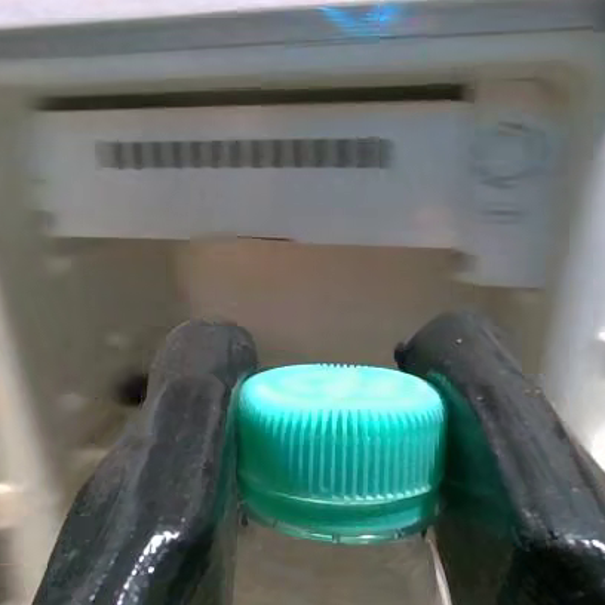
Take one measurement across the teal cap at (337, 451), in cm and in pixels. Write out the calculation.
Real span: about 2.5 cm
Edge pixels: (333, 542), (341, 364)
Span in pixels = sqrt((341 - 333)^2 + (542 - 364)^2) = 178 px
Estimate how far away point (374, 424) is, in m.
0.071
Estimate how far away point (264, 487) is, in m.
0.075
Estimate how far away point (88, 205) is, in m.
0.471
